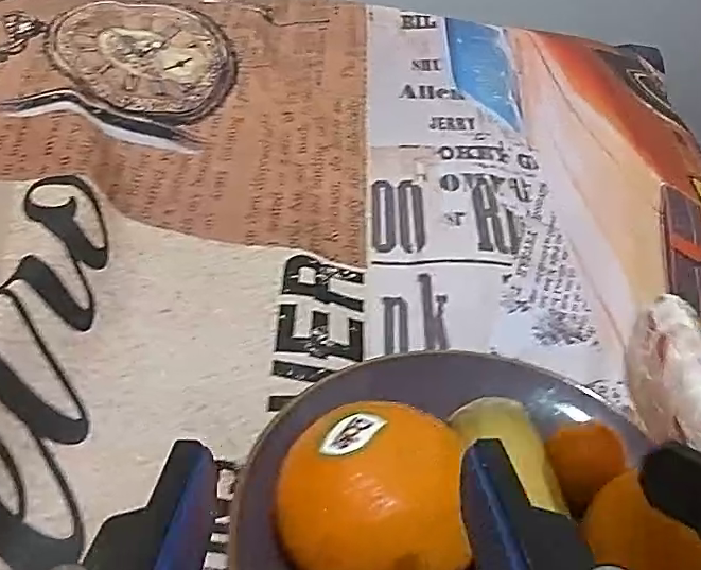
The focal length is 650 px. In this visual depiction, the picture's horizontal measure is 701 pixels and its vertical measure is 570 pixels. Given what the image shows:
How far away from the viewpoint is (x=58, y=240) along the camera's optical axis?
0.262 metres

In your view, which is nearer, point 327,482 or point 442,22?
point 327,482

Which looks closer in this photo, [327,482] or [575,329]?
[327,482]

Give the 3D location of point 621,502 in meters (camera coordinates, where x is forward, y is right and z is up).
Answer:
(0.200, 0.093, -0.074)

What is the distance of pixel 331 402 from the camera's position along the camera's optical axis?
24.8 centimetres

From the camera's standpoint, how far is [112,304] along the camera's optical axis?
0.273m

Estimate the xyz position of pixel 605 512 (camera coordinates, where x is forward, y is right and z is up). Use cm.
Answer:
(20.4, 8.8, -7.8)

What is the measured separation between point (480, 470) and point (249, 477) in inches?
4.93

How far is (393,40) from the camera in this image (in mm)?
481

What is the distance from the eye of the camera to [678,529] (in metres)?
0.183

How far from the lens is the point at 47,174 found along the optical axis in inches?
11.61

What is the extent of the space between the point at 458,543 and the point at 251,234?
0.643 ft

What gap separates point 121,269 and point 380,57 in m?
0.270

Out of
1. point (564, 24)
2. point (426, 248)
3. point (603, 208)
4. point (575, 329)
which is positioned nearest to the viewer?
point (575, 329)

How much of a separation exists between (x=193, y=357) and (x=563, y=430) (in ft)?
0.511

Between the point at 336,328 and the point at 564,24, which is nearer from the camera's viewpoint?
the point at 336,328

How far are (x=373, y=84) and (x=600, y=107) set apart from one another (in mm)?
171

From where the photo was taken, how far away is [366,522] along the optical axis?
0.174 m

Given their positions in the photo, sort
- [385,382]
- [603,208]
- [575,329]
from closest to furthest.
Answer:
1. [385,382]
2. [575,329]
3. [603,208]

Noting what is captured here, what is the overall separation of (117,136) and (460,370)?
8.67 inches

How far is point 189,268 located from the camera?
0.304 metres

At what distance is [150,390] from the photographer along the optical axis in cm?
25.2

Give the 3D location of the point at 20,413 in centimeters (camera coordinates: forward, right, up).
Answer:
(21.4, -12.1, -4.7)
